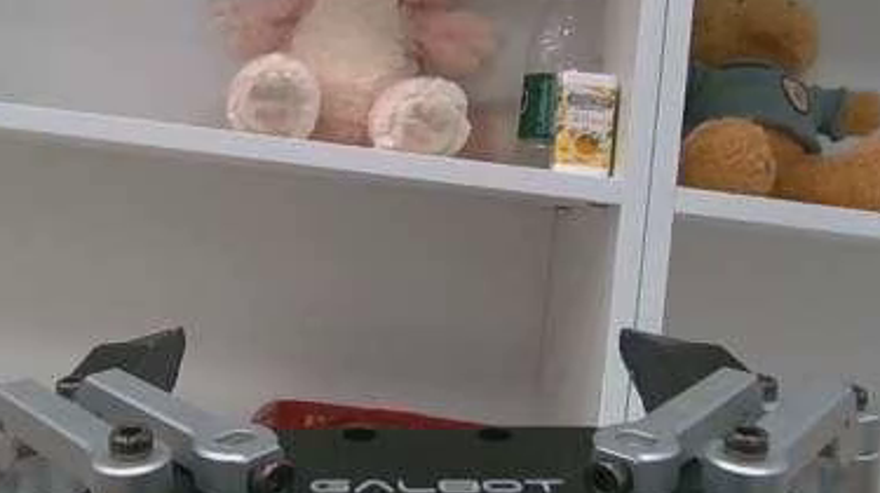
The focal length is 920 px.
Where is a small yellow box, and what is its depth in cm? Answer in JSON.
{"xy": [587, 104], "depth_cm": 69.7}
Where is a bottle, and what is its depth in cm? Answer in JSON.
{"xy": [566, 41], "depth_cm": 77.3}
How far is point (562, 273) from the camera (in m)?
0.830
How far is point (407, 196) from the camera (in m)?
0.895
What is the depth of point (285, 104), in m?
0.685
